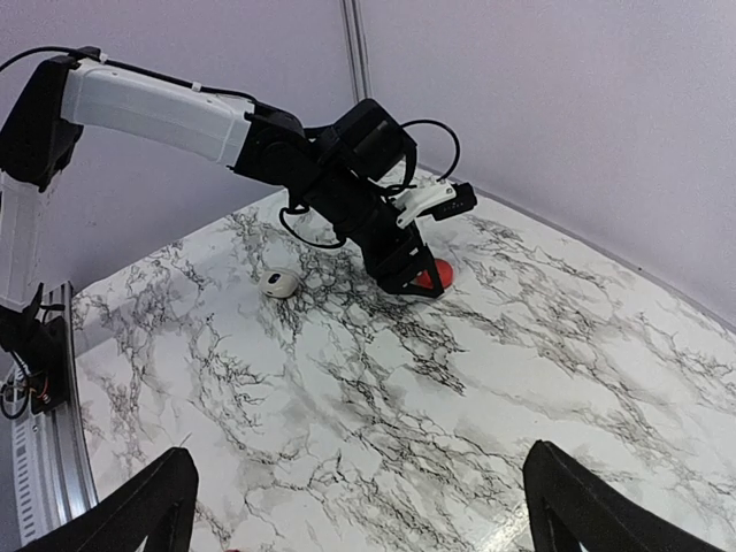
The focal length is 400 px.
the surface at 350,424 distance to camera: 36.6 cm
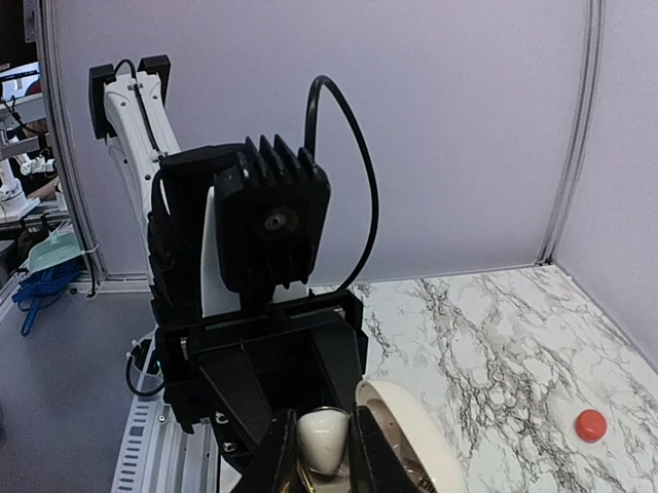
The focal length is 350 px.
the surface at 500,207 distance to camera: 69.6 cm
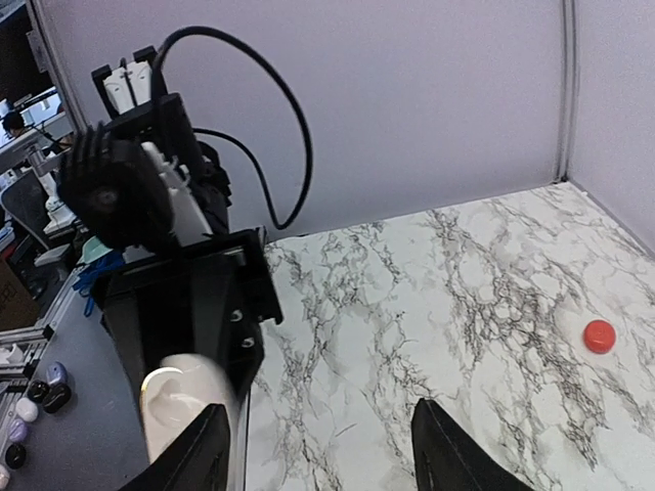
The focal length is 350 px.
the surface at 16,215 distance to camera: 124.6 cm
